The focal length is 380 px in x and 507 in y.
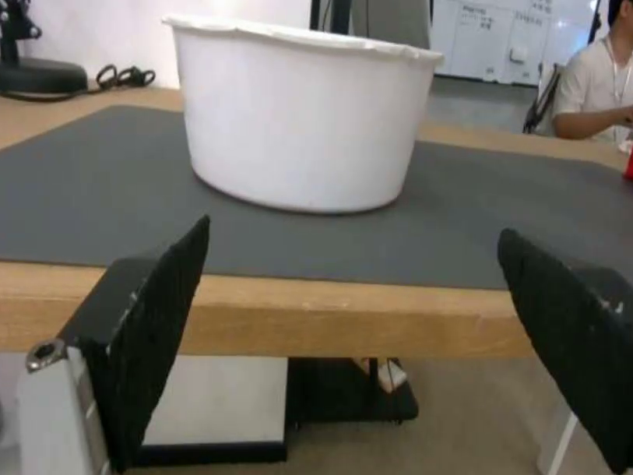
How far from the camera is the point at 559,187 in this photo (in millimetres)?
473

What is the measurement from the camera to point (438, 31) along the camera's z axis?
111.28 inches

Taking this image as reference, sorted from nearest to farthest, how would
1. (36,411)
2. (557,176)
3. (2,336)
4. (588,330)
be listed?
1. (36,411)
2. (588,330)
3. (2,336)
4. (557,176)

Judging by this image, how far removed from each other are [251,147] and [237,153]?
0.039 feet

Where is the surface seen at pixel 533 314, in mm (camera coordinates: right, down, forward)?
(65, 17, 111)

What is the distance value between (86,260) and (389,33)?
1941 millimetres

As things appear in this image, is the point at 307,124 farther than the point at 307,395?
No

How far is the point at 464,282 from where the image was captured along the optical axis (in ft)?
0.799

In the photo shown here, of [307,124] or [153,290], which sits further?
[307,124]

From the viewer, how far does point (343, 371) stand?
1328 millimetres

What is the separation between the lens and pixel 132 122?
18.69 inches

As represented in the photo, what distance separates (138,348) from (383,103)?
0.224 metres

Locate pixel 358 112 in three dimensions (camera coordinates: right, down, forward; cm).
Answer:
(3.0, -6.6, 26.5)

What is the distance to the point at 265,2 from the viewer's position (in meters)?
0.783

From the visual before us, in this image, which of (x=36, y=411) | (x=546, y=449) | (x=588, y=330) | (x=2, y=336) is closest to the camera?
(x=36, y=411)

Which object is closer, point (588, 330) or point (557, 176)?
point (588, 330)

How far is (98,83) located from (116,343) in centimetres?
68.5

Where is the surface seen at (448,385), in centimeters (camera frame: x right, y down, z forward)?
(50.8, 42.5, 143.0)

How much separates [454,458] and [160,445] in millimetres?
876

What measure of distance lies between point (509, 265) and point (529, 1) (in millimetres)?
3469

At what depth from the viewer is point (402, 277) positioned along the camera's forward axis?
238 millimetres

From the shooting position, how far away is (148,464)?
3.410 feet

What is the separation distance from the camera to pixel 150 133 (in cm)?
44.3
